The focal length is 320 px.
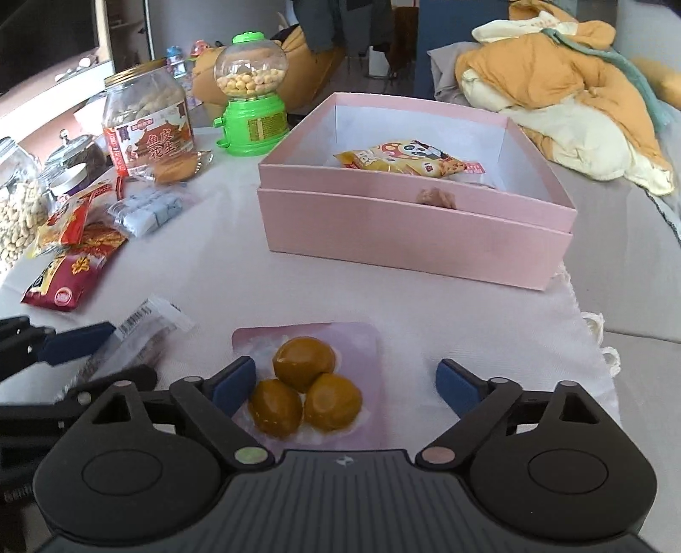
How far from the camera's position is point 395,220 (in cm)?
18.1

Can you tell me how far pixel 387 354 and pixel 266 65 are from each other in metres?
0.318

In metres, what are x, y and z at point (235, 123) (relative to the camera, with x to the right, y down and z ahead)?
(-0.127, -0.189, 0.315)

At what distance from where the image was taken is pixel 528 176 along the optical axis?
8.99 inches

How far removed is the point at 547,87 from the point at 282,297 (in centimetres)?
83.8

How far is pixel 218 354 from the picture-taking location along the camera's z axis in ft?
0.532

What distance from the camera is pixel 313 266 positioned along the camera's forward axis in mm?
209

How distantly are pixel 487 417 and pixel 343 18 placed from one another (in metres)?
1.391

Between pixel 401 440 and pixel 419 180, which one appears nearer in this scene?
pixel 401 440

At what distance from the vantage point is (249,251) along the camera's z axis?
21.9cm

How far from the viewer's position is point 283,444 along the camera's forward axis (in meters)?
0.114

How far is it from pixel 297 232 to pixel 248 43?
9.92 inches

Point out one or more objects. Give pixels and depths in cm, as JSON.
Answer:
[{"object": "open pink cardboard box", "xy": [409, 238], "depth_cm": 18.7}]

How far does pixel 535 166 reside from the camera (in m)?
0.214

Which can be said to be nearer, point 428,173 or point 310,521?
point 310,521

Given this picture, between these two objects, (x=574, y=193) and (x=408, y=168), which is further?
(x=574, y=193)

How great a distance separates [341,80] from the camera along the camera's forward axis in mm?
2802

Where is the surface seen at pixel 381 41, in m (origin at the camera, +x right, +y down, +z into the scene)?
(0.165, -1.118, 1.114)
